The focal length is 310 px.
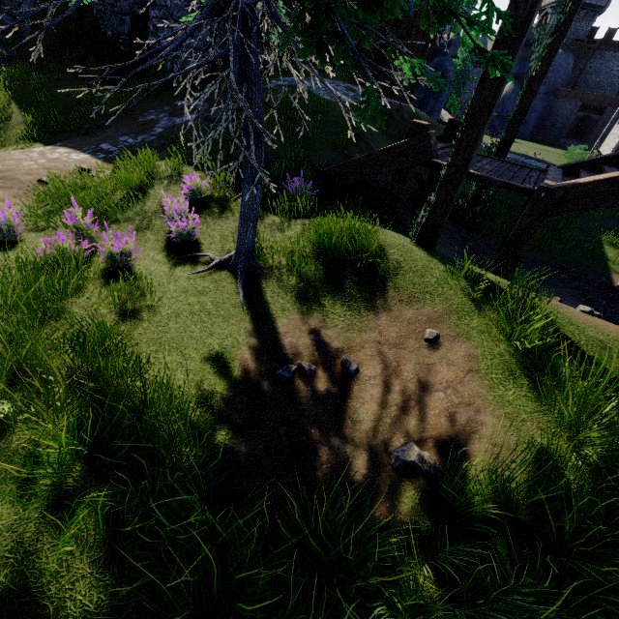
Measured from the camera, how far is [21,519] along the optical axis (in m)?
2.08

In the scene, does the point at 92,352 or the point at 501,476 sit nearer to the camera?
the point at 501,476

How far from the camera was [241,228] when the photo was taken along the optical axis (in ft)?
15.9

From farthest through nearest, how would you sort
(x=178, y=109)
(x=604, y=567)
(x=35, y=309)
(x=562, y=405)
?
(x=178, y=109) > (x=35, y=309) > (x=562, y=405) > (x=604, y=567)

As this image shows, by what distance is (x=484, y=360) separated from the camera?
3.78m

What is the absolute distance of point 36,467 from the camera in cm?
237

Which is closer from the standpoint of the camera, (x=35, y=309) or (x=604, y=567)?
(x=604, y=567)

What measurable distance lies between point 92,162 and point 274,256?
292 inches

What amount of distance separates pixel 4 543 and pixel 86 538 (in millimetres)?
511

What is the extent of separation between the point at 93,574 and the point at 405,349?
3567 mm

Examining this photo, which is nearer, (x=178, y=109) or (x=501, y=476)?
(x=501, y=476)

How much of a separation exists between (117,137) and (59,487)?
37.7ft

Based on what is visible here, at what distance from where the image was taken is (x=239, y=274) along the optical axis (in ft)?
16.5

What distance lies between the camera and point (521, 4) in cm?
391

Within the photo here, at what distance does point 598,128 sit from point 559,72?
857 cm

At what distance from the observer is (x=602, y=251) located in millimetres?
11102

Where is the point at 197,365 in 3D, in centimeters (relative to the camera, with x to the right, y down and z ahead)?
(-133, 66, 368)

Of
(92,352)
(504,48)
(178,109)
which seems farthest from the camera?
(178,109)

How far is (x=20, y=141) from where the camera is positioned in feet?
33.2

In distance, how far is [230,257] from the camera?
5312 millimetres

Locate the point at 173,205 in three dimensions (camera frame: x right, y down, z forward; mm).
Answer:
(-2621, -2005, 5969)

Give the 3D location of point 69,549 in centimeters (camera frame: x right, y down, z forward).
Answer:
(-158, 158, 204)

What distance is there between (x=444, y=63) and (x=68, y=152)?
3462cm
